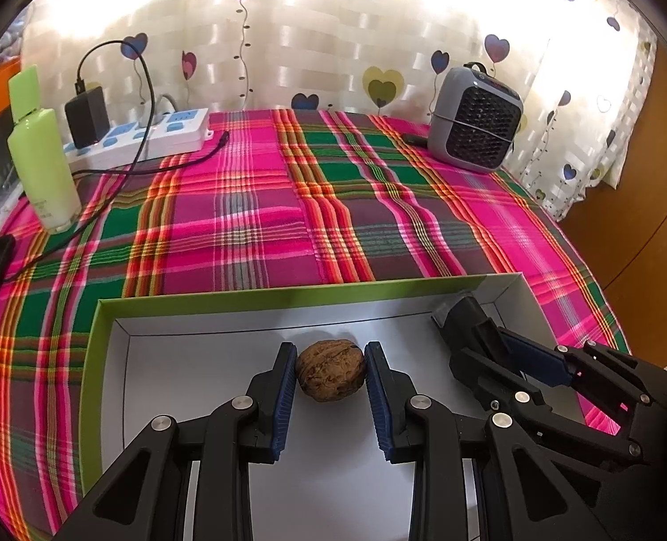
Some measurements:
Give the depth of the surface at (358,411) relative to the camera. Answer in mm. 116
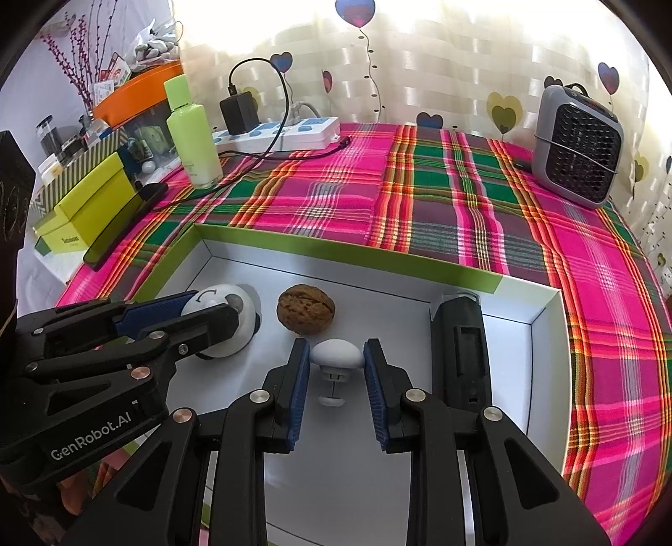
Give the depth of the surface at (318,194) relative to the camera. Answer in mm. 227
